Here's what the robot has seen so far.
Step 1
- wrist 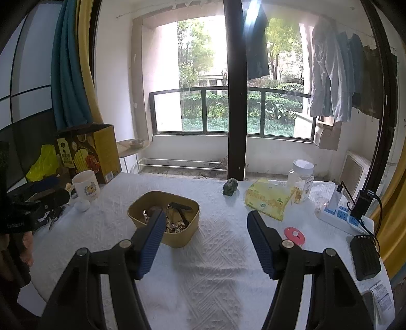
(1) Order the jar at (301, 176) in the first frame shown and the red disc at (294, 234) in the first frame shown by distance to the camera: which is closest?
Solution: The red disc
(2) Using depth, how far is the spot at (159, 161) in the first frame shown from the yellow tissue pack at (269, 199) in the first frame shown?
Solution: 210.4 centimetres
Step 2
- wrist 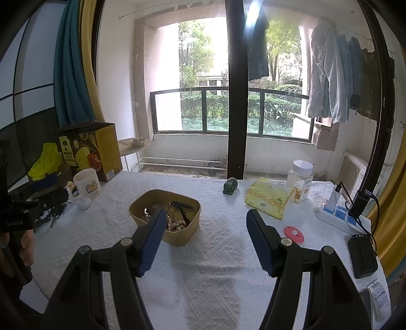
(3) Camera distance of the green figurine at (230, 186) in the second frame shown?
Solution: 45.9 centimetres
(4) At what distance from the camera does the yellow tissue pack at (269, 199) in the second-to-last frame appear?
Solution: 36.6 centimetres
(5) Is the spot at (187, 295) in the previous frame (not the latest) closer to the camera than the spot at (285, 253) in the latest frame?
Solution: No
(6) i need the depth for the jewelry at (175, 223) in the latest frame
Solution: 34.0 centimetres
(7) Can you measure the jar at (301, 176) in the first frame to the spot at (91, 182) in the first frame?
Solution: 65.2 centimetres
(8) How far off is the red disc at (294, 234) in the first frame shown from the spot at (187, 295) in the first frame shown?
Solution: 25.7 centimetres
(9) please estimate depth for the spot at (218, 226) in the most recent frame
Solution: 35.5 centimetres
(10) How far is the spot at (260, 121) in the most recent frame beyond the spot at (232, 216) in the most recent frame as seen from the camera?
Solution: 149.2 centimetres
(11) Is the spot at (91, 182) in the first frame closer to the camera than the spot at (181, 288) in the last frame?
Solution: No
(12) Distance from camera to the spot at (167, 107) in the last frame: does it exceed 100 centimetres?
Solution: Yes
